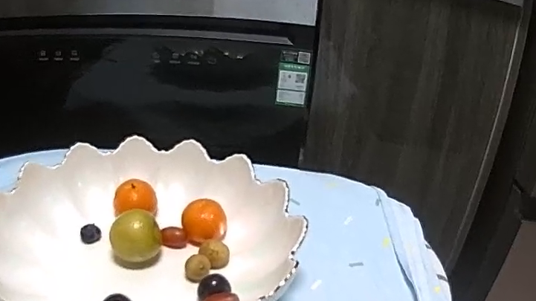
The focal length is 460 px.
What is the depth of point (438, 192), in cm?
70.7
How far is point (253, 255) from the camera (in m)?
0.41
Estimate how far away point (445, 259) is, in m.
0.78
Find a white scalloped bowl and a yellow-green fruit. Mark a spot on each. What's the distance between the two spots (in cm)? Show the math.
White scalloped bowl: at (41, 273), depth: about 38.7 cm
Yellow-green fruit: at (136, 243), depth: about 39.4 cm
Offset across the image: about 9.2 cm
Depth offset = 39.4 - 38.7 = 0.7 cm
Total distance = sqrt(offset across the image^2 + depth offset^2) = sqrt(9.2^2 + 0.7^2) = 9.2 cm
